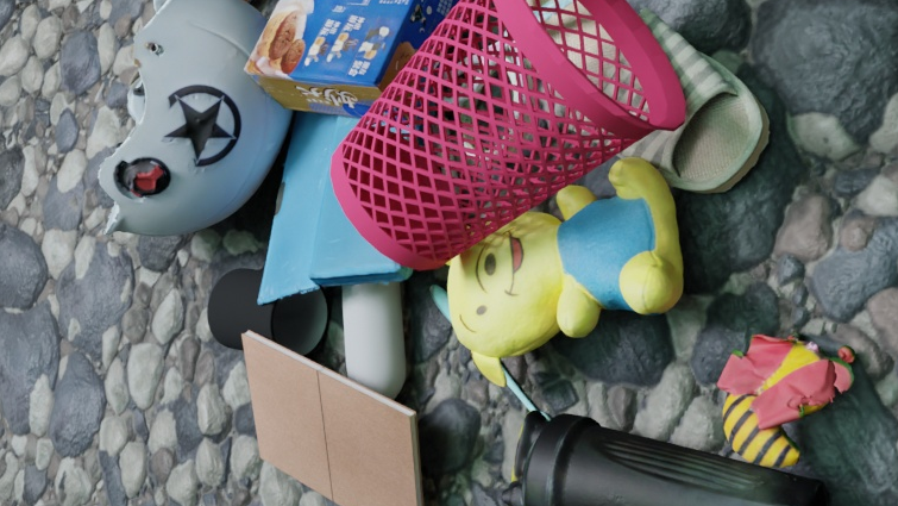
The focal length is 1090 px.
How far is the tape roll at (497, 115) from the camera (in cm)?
95.1
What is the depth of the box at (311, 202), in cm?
98.3
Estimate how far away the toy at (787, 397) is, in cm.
73.9
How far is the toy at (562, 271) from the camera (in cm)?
85.3
